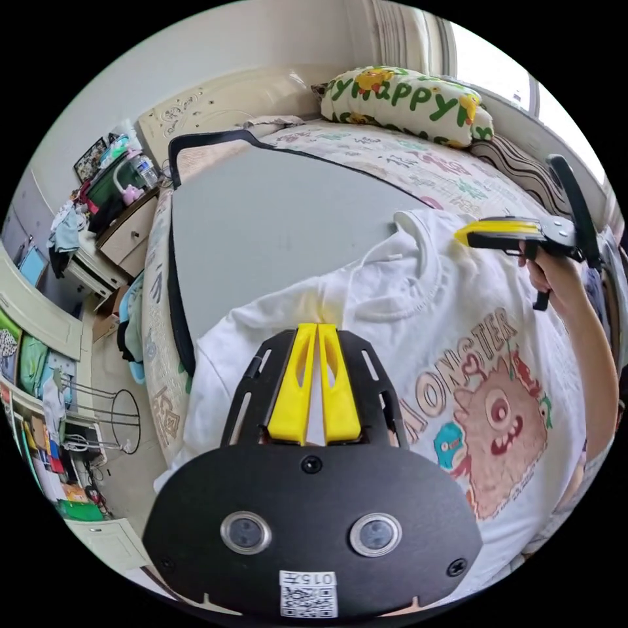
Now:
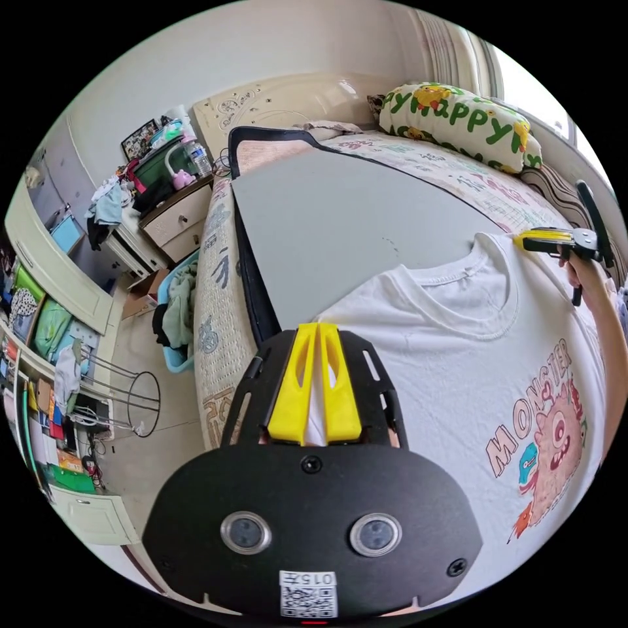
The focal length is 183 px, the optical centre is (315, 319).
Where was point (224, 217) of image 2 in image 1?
[161, 233]
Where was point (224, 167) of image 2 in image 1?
[167, 178]
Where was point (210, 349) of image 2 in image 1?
[151, 357]
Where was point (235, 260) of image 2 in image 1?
[166, 275]
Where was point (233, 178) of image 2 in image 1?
[174, 188]
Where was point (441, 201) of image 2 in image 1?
[356, 185]
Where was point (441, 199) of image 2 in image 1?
[357, 183]
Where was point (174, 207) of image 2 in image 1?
[126, 224]
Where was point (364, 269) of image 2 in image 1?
[256, 270]
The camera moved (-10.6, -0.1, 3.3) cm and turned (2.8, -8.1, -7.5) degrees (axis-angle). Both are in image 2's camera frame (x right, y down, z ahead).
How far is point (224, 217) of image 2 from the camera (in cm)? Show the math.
In image 1: (161, 233)
Lens distortion: too large to triangulate
Depth ≈ 45.9 cm
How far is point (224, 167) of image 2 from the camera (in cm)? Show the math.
In image 1: (167, 178)
Lens distortion: too large to triangulate
Depth ≈ 79.4 cm
